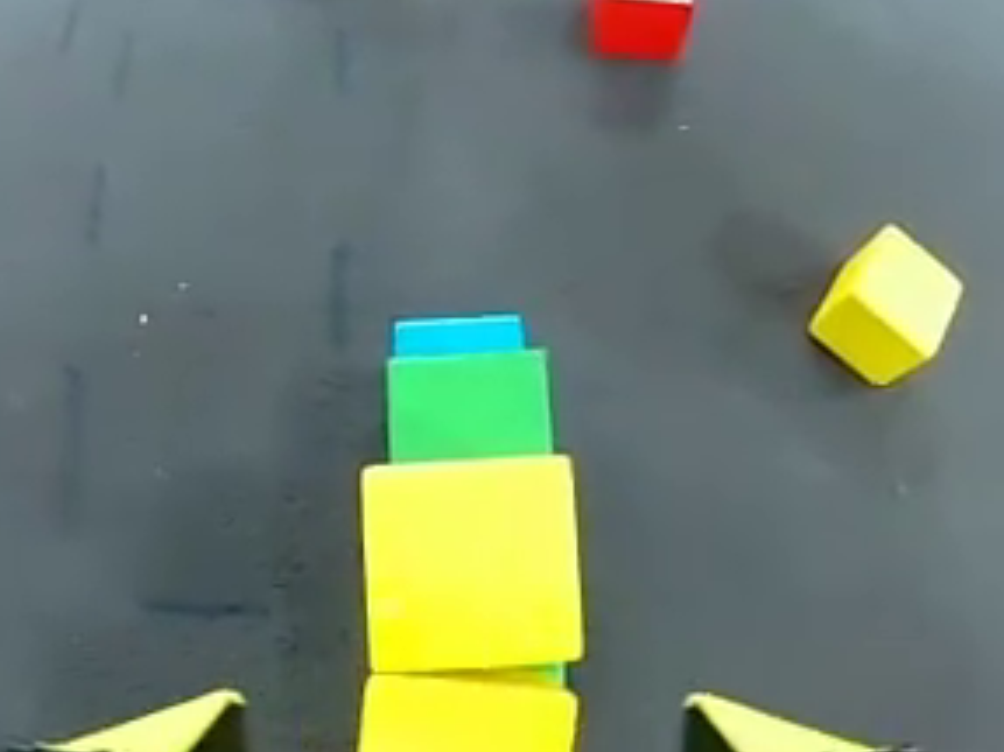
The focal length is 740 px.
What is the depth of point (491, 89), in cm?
22.5
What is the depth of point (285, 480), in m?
0.20
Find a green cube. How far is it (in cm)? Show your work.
Location: (470, 403)
Edges: (390, 412), (547, 402)
Size in the image = sqrt((547 - 390)**2 + (412 - 402)**2) = 157 px
True size ~ 3.0 cm
Depth = focal length * true size / size in the image = 740 * 3.0 / 157 = 14.1 cm
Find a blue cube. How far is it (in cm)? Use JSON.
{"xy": [456, 334], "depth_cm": 17.2}
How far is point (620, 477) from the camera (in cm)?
19.7
